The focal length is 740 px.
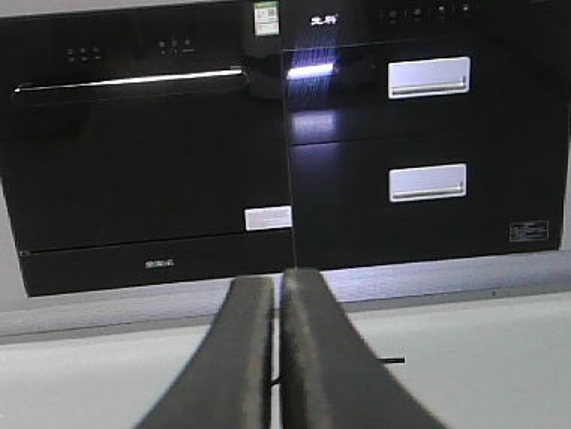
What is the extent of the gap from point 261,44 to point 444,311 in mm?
722

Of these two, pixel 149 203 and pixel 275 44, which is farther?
pixel 149 203

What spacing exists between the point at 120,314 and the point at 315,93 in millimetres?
663

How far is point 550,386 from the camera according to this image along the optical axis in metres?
1.455

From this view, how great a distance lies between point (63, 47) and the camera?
4.507 ft

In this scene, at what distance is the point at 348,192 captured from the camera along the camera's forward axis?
62.01 inches

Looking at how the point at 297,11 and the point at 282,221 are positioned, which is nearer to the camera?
the point at 297,11

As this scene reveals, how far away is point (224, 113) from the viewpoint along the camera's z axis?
1.464m

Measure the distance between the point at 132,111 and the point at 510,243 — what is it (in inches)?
34.03

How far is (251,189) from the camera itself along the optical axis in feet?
5.094

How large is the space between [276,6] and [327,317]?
133.2 centimetres

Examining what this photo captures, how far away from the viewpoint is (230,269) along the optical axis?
1.644 m

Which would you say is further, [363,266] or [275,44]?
[363,266]

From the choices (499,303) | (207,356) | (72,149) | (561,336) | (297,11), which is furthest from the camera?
(499,303)

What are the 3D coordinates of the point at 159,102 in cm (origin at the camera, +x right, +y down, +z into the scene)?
(-24.6, -21.7, 143.8)

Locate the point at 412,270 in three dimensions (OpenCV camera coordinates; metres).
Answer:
(0.283, 0.124, 1.689)

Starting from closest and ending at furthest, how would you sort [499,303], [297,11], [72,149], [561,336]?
[297,11] < [72,149] < [561,336] < [499,303]

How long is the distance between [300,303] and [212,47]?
1343mm

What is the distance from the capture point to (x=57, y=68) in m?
1.392

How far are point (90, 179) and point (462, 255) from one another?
32.22 inches

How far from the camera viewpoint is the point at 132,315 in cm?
168.6

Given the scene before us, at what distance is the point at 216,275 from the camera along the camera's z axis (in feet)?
5.407

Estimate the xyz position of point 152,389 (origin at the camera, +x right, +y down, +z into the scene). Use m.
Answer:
(-0.262, 0.340, 1.508)
